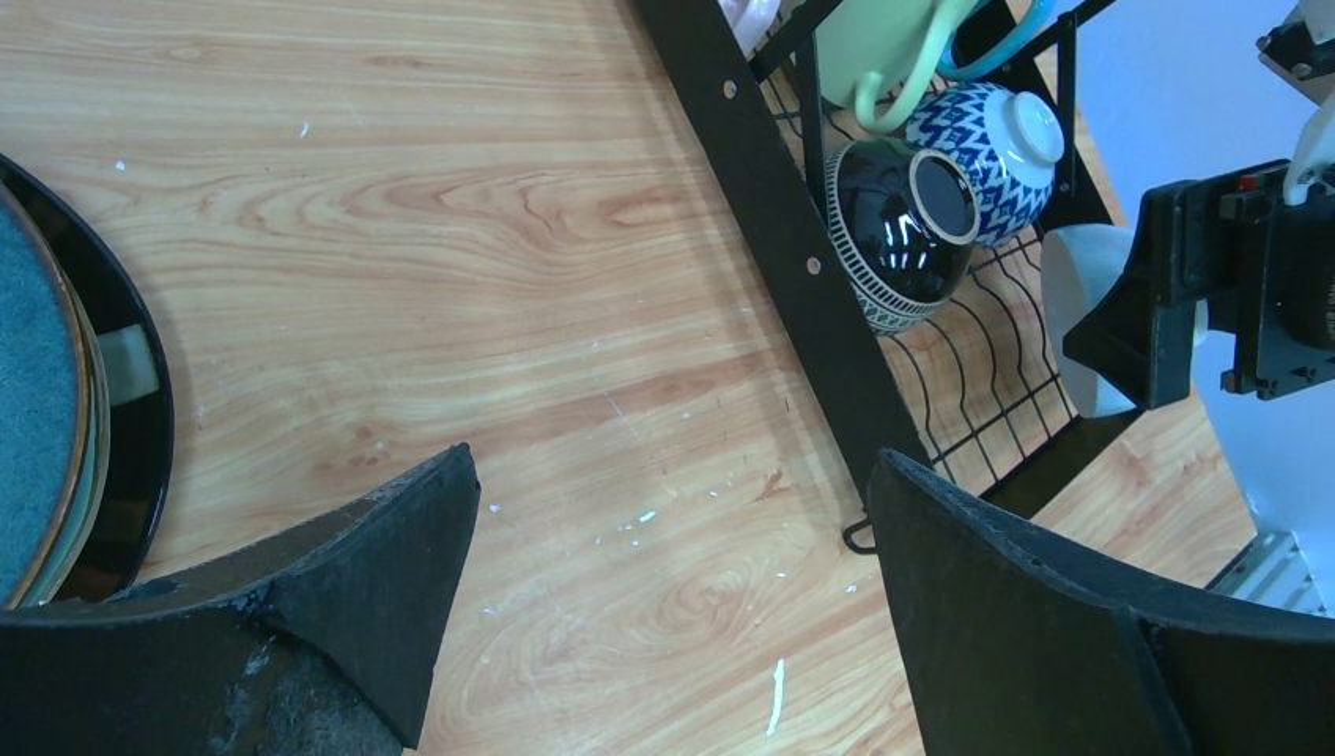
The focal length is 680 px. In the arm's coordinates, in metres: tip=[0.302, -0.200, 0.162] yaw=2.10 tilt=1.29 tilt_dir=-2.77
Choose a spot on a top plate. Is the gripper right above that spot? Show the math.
Top plate: at (43, 392)
Spot straight below the gripper: (496, 541)
Gap right in the picture ~ -0.134 m
Gap up in the picture ~ 0.022 m
Picture right, in the arm's axes = (cos(yaw), sin(yaw)) = (cos(2.10), sin(2.10)) = (-0.505, 0.863)
Picture up, in the arm's axes = (-sin(yaw), cos(yaw)) = (-0.863, -0.505)
Move = gap right * picture right + gap up * picture up = -0.134 * (-0.505, 0.863) + 0.022 * (-0.863, -0.505) = (0.049, -0.127) m
New position = tip + move = (0.302, -0.200) + (0.049, -0.127) = (0.351, -0.327) m
Length of the move = sqrt(0.049**2 + (-0.127)**2) = 0.136 m
Lined up (within 0.02 m)? 0.136 >= 0.02, so no
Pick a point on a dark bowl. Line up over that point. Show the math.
Dark bowl: at (901, 200)
Spot straight below the gripper: (496, 541)
Gap right in the picture ~ 0.160 m
Gap up in the picture ~ 0.167 m
Picture right, in the arm's axes = (cos(yaw), sin(yaw)) = (cos(2.10), sin(2.10)) = (-0.505, 0.863)
Picture up, in the arm's axes = (-sin(yaw), cos(yaw)) = (-0.863, -0.505)
Move = gap right * picture right + gap up * picture up = 0.160 * (-0.505, 0.863) + 0.167 * (-0.863, -0.505) = (-0.225, 0.054) m
New position = tip + move = (0.302, -0.200) + (-0.225, 0.054) = (0.077, -0.146) m
Length of the move = sqrt((-0.225)**2 + 0.054**2) = 0.231 m
Lined up to begin with (within 0.02 m)? 0.231 >= 0.02, so no
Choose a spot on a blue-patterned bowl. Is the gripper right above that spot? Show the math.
Blue-patterned bowl: at (989, 125)
Spot straight below the gripper: (496, 541)
Gap right in the picture ~ 0.262 m
Gap up in the picture ~ 0.265 m
Picture right, in the arm's axes = (cos(yaw), sin(yaw)) = (cos(2.10), sin(2.10)) = (-0.505, 0.863)
Picture up, in the arm's axes = (-sin(yaw), cos(yaw)) = (-0.863, -0.505)
Move = gap right * picture right + gap up * picture up = 0.262 * (-0.505, 0.863) + 0.265 * (-0.863, -0.505) = (-0.361, 0.092) m
New position = tip + move = (0.302, -0.200) + (-0.361, 0.092) = (-0.059, -0.108) m
Length of the move = sqrt((-0.361)**2 + 0.092**2) = 0.373 m
Lined up (within 0.02 m)? 0.373 >= 0.02, so no
